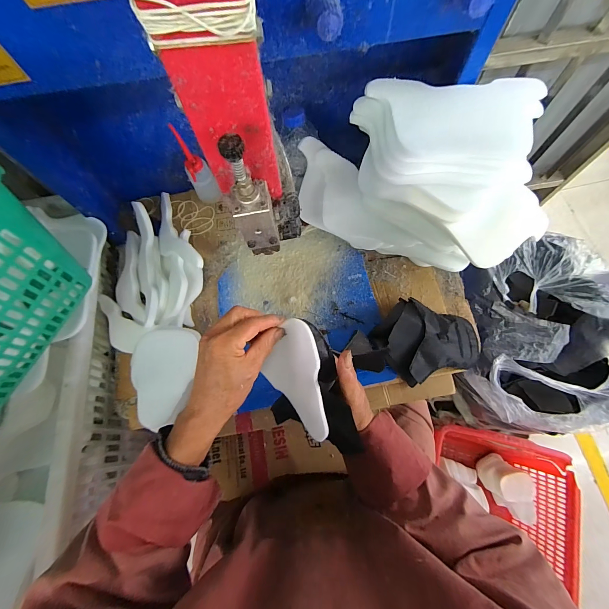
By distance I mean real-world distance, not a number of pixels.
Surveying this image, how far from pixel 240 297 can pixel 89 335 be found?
0.25 m

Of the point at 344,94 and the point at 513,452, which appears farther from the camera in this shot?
the point at 513,452

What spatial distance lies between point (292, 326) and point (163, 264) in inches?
14.56

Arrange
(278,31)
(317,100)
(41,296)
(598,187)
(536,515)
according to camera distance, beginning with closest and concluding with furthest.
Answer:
(278,31), (41,296), (317,100), (536,515), (598,187)

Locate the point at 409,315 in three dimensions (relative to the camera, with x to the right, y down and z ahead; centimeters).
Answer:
(18.1, 1.8, 50.2)

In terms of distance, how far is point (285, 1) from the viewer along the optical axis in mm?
306

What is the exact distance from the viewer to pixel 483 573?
11.66 inches

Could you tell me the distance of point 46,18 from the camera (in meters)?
0.29

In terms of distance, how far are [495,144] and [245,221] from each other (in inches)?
15.08

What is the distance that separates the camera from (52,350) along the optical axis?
478 mm

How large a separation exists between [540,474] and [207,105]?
1277mm

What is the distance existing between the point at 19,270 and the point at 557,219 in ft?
6.07

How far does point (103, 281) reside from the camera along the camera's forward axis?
24.61 inches

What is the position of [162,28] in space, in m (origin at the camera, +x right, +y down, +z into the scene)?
(-0.078, -0.151, 0.160)

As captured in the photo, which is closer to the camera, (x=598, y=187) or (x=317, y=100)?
(x=317, y=100)

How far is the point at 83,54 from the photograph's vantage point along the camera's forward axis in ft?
1.04

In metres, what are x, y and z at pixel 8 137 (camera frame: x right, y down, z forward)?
(-0.419, -0.237, 0.415)

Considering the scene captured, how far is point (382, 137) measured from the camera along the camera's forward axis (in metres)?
0.43

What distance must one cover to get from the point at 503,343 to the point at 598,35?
56.7 cm

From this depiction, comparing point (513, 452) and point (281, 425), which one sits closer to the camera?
point (281, 425)

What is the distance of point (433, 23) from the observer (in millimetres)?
349

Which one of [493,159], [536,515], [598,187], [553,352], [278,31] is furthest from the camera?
[598,187]

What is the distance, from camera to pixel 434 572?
258mm
